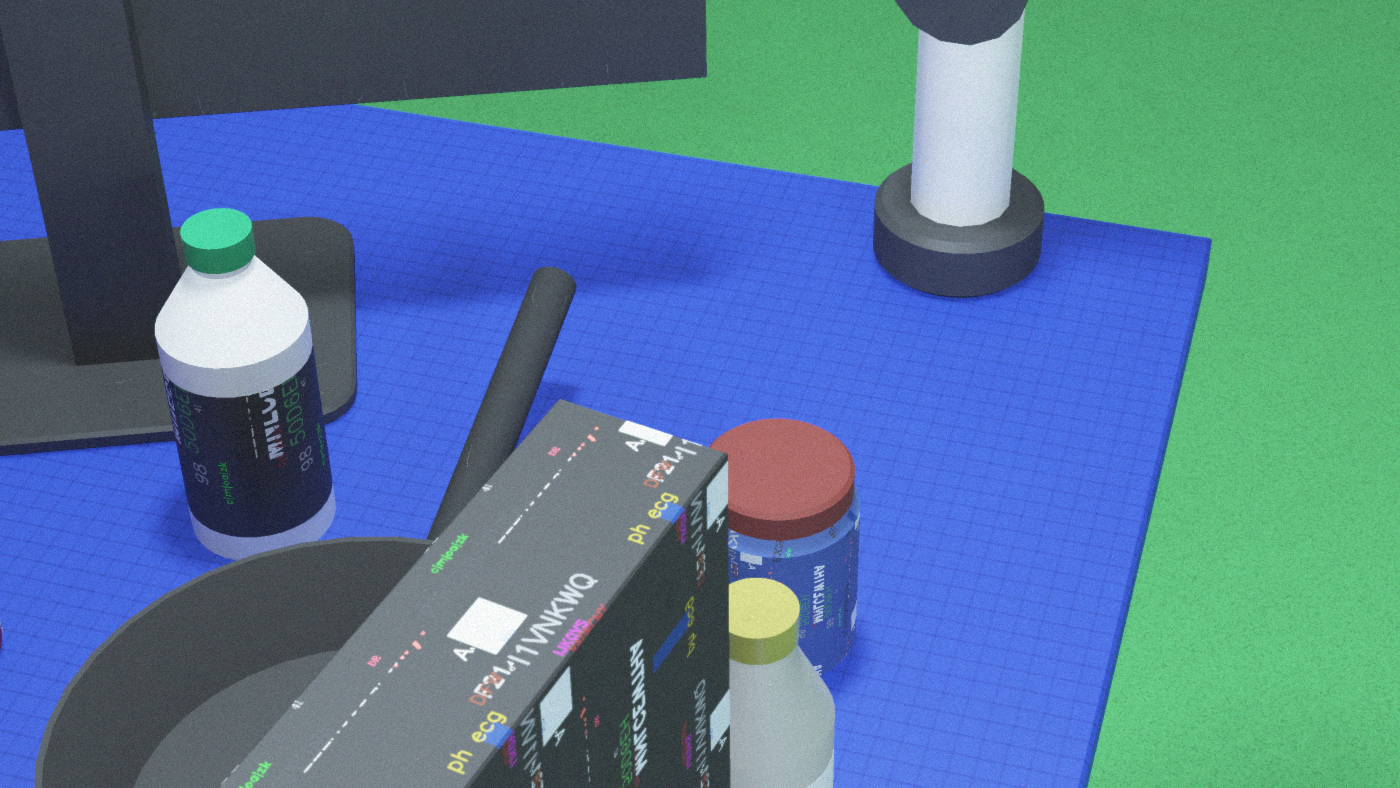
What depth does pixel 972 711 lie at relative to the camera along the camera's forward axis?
1.043m

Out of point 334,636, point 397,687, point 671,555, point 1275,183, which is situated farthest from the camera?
point 1275,183

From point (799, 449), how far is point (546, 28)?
0.264 metres

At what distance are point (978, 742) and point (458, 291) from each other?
1.311 feet

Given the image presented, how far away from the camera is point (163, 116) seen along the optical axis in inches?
45.85

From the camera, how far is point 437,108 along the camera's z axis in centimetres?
260.1

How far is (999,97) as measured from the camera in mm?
1213

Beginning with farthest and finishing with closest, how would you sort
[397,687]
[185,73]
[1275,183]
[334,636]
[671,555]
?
[1275,183] → [185,73] → [334,636] → [671,555] → [397,687]

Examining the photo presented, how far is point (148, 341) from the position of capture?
1.214 m

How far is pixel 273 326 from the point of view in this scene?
41.58 inches

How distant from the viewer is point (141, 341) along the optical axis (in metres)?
1.213

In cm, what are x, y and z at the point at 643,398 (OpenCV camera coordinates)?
(-2.8, 0.2, 120.8)

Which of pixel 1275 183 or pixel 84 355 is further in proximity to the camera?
pixel 1275 183

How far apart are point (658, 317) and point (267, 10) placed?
25.7 centimetres

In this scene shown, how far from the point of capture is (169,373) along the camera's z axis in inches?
42.00

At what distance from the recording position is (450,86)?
3.849 ft

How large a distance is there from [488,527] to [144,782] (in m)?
0.385

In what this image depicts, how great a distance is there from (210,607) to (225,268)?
0.145 metres

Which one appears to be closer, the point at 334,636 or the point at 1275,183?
the point at 334,636

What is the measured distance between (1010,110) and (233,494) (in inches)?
16.83

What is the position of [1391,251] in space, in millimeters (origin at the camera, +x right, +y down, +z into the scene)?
(669, -138, 2381)

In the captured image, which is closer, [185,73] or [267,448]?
[267,448]

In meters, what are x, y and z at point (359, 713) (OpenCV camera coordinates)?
(-0.088, 0.083, 0.636)
